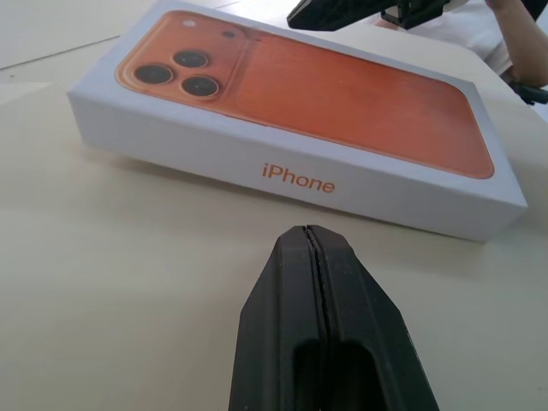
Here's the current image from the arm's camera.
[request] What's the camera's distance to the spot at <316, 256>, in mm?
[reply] 72 mm
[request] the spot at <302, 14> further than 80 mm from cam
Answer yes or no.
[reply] yes
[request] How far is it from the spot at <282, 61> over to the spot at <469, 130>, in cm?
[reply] 9.4 cm
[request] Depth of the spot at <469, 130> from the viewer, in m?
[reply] 0.158 m
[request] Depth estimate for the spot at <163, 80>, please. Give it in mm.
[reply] 127 mm
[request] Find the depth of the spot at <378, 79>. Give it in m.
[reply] 0.169 m
